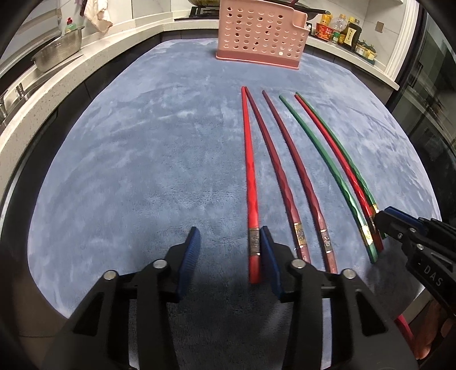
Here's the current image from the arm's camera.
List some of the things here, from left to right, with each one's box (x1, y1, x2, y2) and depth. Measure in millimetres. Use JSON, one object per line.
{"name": "red chopstick", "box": [241, 87, 261, 284], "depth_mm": 111}
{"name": "red chopstick", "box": [245, 87, 311, 263], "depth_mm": 117}
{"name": "red chopstick", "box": [262, 90, 338, 274], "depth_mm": 125}
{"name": "green chopstick", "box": [296, 92, 386, 239], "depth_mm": 143}

